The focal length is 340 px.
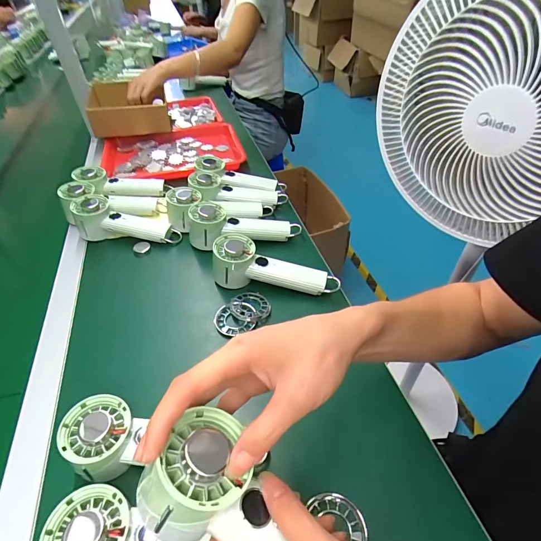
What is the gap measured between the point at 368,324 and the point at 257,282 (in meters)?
0.280

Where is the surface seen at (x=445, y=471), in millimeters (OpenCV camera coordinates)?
(174, 200, 337)

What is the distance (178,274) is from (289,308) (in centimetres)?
20.2

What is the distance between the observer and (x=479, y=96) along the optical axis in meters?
0.406

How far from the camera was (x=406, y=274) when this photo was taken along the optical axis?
1.866 meters

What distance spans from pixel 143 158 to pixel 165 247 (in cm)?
33.4

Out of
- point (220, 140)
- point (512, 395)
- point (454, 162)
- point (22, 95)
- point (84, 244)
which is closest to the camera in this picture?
point (454, 162)

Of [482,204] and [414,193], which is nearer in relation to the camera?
[482,204]

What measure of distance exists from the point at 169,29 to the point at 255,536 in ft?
7.525

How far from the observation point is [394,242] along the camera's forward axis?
1777 mm

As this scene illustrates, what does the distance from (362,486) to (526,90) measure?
447mm

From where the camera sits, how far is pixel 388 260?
1.822 meters

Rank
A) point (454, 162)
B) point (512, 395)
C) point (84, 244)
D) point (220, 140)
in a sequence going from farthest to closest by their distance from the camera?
point (512, 395)
point (220, 140)
point (84, 244)
point (454, 162)

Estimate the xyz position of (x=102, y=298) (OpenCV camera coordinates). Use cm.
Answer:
(-27.3, 4.5, 55.3)

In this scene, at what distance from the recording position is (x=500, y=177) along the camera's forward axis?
430 millimetres

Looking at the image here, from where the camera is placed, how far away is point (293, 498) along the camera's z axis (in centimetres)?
21.2

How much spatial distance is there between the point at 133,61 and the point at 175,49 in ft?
1.302

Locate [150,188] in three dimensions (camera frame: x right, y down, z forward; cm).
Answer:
(-25.1, -17.2, 71.0)

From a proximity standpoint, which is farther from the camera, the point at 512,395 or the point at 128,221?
the point at 512,395

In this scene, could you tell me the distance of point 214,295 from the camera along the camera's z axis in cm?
52.3

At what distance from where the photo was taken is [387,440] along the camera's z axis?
359mm

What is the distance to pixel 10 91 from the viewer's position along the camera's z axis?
142.5 centimetres

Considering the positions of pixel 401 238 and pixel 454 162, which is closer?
pixel 454 162
